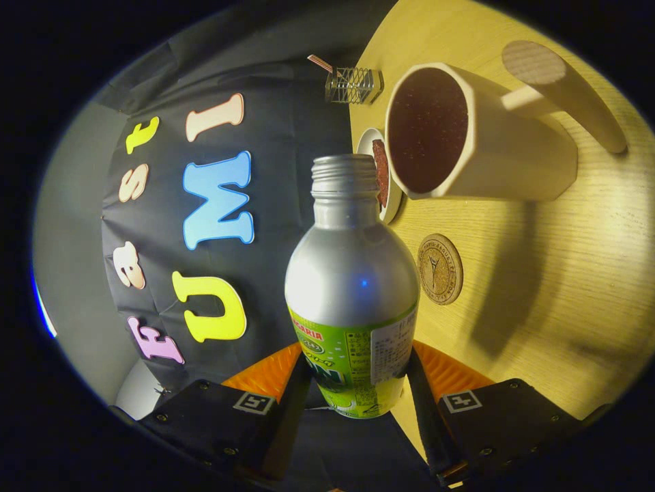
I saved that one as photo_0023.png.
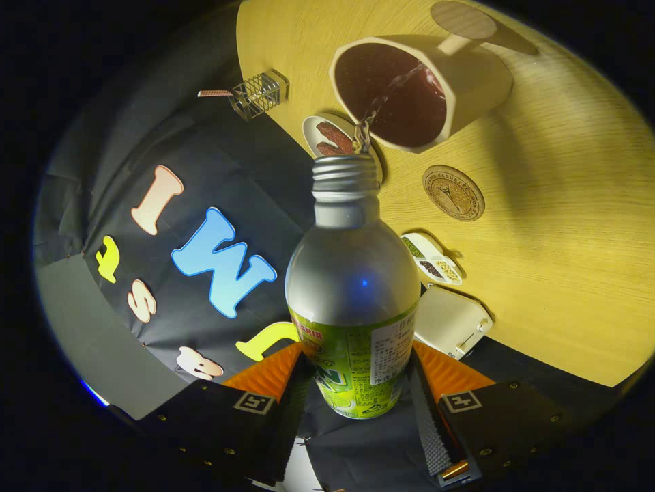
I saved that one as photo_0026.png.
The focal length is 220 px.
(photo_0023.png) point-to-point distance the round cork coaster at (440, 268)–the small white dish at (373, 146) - 29 centimetres
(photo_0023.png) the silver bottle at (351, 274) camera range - 8 centimetres
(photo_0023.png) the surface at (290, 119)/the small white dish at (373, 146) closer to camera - the small white dish at (373, 146)
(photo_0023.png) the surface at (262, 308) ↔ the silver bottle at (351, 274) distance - 70 centimetres
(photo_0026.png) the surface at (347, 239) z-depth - 8 centimetres
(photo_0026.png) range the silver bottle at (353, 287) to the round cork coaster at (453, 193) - 23 centimetres
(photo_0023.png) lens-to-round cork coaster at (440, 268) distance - 23 centimetres
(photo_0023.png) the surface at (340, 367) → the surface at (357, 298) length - 5 centimetres
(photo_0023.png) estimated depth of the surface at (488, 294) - 16 centimetres
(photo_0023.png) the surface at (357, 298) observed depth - 8 centimetres
